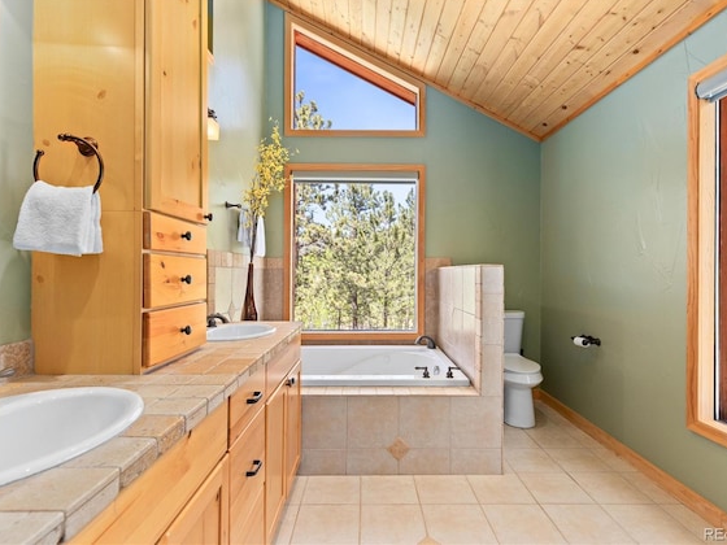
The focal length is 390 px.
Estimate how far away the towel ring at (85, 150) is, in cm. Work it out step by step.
Endpoints: (35, 154), (104, 167)
Actual span ≈ 18.3 cm
Span in the image = sqrt((104 - 35)^2 + (167 - 154)^2) = 70 px
Distance = focal length * actual span / span in the image = 390 * 18.3 / 70 = 102.0 cm
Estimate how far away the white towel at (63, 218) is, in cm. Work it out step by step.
Endpoints: (12, 239), (102, 239)
Actual span ≈ 21.6 cm
Span in the image = 102 - 12 = 90 px
Distance = focal length * actual span / span in the image = 390 * 21.6 / 90 = 93.6 cm
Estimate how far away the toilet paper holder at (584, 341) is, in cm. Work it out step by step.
Endpoints: (571, 341), (601, 341)
Actual span ≈ 19.8 cm
Span in the image = 601 - 571 = 30 px
Distance = focal length * actual span / span in the image = 390 * 19.8 / 30 = 257.4 cm
